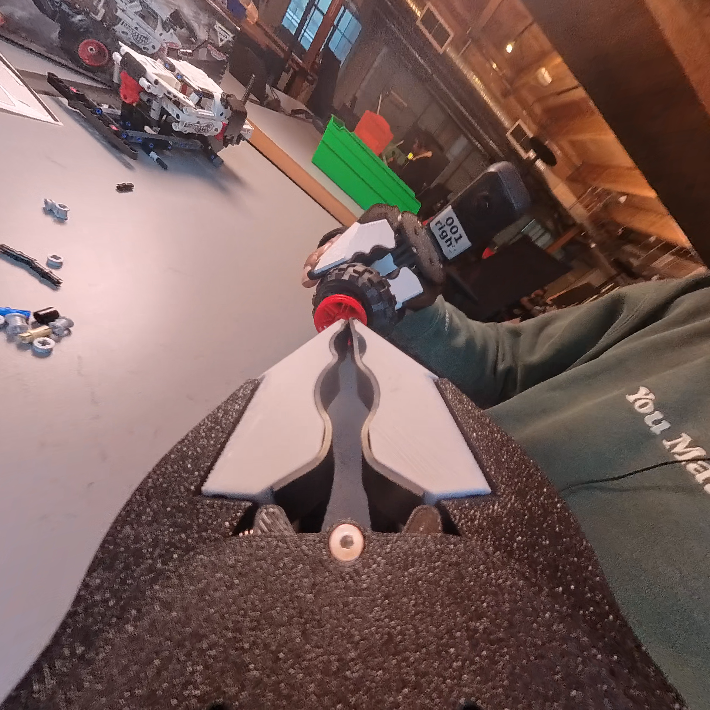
| farther of the spot at pixel (111,95) and the half-built white truck at (173,96) | The spot at pixel (111,95) |
| range offset the spot at pixel (645,39) behind the spot at pixel (172,21) | 232.2 cm |
| the grey table at (173,269)-the spot at pixel (581,4) closer to camera | The grey table at (173,269) |
| the spot at pixel (54,184) z distance from camera | 22.4 cm |
